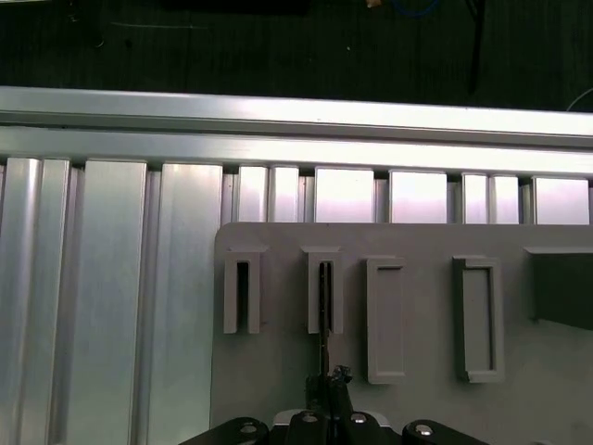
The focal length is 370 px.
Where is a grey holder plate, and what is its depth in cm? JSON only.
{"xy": [443, 343], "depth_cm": 18.2}
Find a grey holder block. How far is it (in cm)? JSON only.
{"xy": [476, 273], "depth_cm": 17.6}
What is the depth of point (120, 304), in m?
0.181
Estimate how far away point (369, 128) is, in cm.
19.2
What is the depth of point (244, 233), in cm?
18.1
